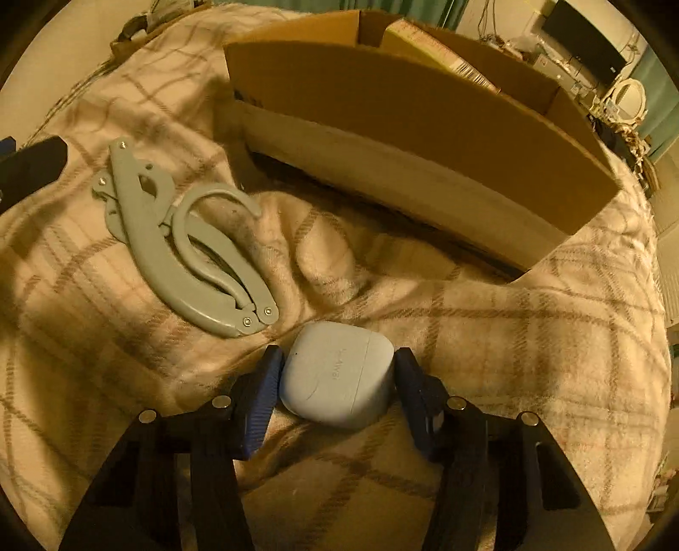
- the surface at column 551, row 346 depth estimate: 83 mm
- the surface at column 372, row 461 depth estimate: 74 mm
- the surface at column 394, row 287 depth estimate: 132 mm
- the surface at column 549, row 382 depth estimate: 73 mm
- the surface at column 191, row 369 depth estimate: 100 mm
